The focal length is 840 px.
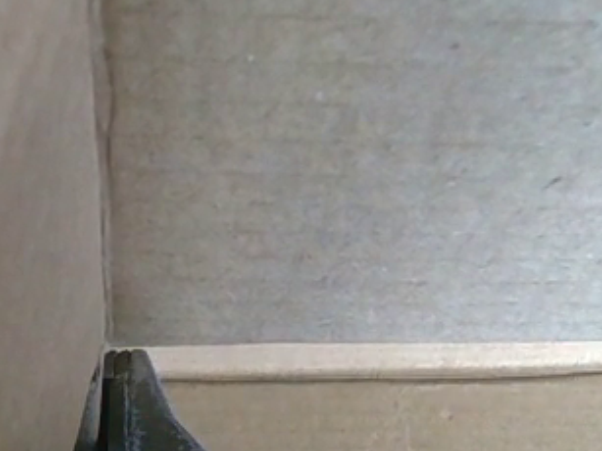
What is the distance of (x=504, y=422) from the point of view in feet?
0.621

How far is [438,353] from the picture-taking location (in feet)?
0.637

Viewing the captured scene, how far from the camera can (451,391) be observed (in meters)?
0.193

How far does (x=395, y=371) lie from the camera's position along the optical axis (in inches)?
7.74

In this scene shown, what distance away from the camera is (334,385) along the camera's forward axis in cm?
19.1

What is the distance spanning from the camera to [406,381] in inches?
7.63
